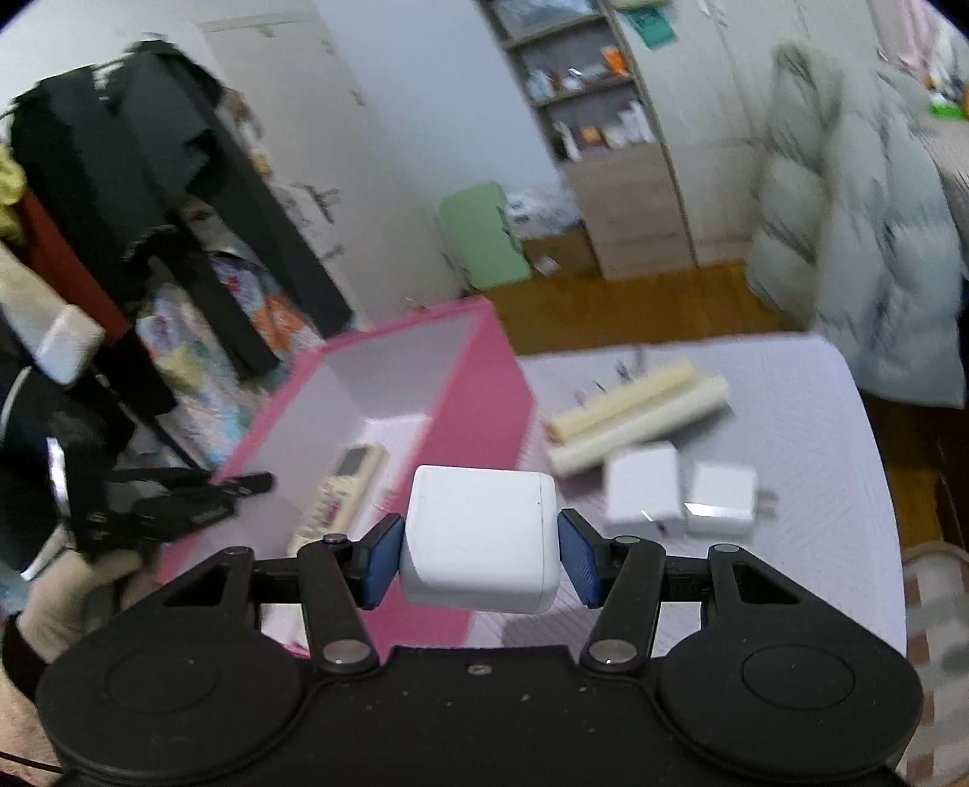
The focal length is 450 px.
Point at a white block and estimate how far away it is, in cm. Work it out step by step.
Location: (479, 531)
Edges: (405, 534), (557, 545)
Apparent size = √((557 − 405)² + (545 − 534)²) = 152 px
Physical size ≈ 4.5 cm
Distance from the camera = focal length × physical size / apparent size = 450 × 4.5 / 152 = 13.3 cm
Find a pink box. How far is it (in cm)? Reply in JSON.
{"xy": [388, 384], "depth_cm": 45.2}
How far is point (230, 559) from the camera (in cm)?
8.4
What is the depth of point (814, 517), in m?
0.21
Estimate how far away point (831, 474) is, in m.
0.23
